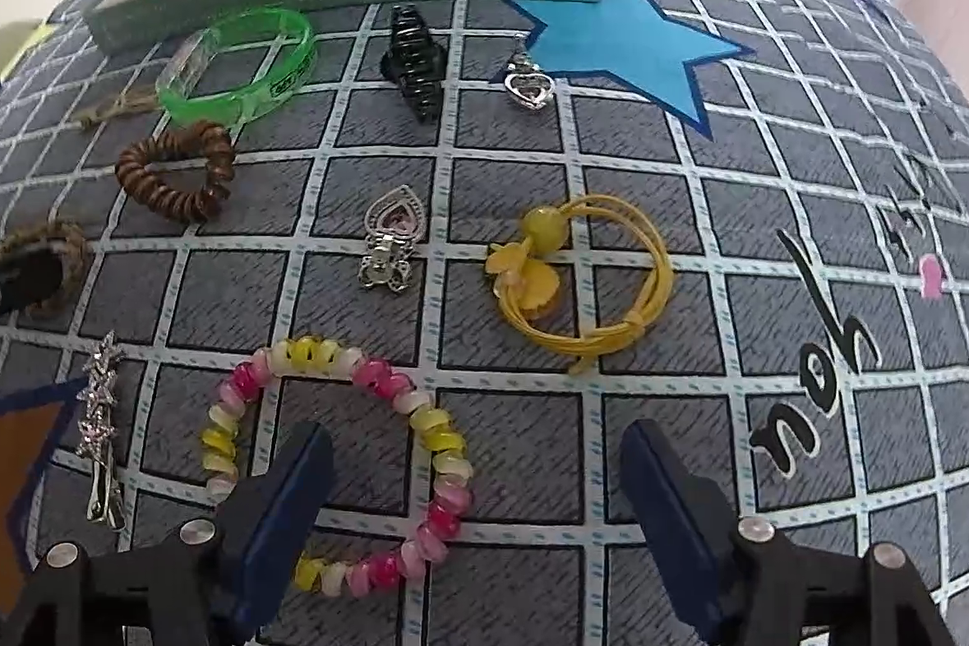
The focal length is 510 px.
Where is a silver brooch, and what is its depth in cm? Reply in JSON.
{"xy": [394, 220], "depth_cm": 15.0}
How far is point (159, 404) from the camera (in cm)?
12.6
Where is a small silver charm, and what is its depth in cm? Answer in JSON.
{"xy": [530, 87], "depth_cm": 17.8}
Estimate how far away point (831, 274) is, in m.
0.143
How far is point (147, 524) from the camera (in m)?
0.109
